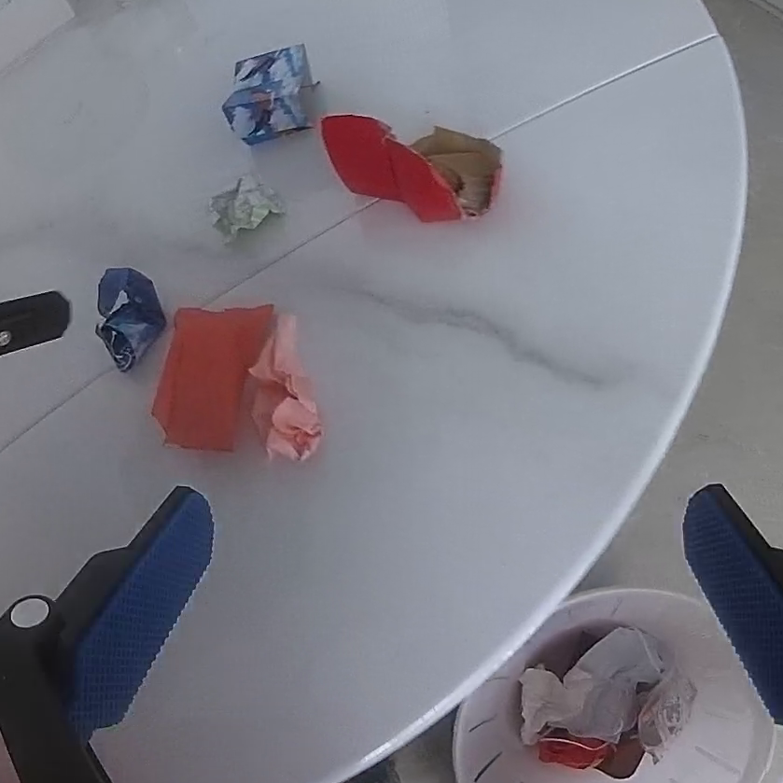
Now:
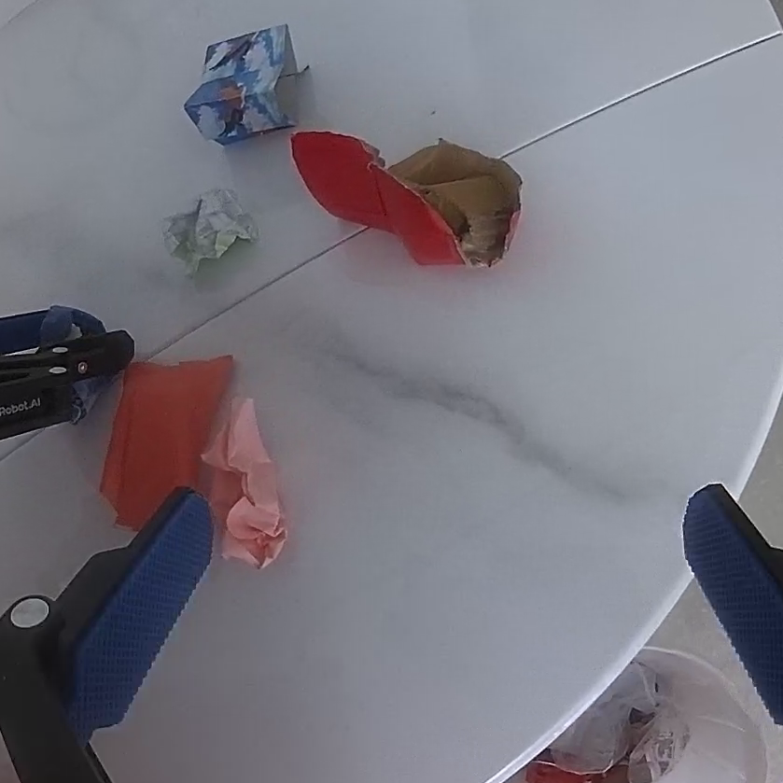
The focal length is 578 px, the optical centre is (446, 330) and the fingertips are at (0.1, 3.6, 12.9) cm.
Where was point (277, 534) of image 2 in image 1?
[314, 432]
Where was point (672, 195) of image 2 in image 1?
[625, 162]
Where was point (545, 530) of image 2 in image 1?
[538, 413]
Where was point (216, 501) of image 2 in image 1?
[258, 414]
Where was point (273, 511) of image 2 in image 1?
[312, 410]
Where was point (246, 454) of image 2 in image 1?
[289, 363]
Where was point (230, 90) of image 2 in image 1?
[260, 94]
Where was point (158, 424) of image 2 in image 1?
[206, 358]
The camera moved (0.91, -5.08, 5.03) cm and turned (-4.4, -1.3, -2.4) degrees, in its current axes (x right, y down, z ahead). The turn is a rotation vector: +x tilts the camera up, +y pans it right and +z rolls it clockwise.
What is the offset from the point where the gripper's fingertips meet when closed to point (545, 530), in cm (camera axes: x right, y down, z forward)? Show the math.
Match in image 1: (538, 413)
Lens distortion: small
Without the rotation = (538, 413) rotated by (4.4, 1.3, 2.4) degrees = (548, 372)
Shift in y = 372 - 530 = -158 px
Pixels from centre = 372 - 330 = 42 px
Depth = (focal length * move down - pixels from centre * move ahead) / shift = (578 * (-5.08) - 42 * 5.03) / (-158) = (-2936.24 - 211.26) / (-158) = -3147.5 / (-158) = 19.9 cm
Right of the camera: about 3.6 cm
Down from the camera: about 7.3 cm
From the fingertips = (right, down, depth) - fingertips = (3.6, 7.3, 19.9) - (0.1, 3.6, 12.9) = (3.5, 3.7, 7.0) cm
If I closed now, would that point be between the fingertips? no
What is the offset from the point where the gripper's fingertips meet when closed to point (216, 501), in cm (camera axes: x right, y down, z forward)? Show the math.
Match in image 1: (258, 414)
Lens distortion: too large to triangulate
Estimated depth: about 19.7 cm
Right of the camera: about -8.6 cm
Down from the camera: about 6.4 cm
From the fingertips = (right, down, depth) - fingertips = (-8.6, 6.4, 19.7) - (0.1, 3.6, 12.9) = (-8.7, 2.8, 6.8) cm
If I closed now, would that point be between the fingertips? no
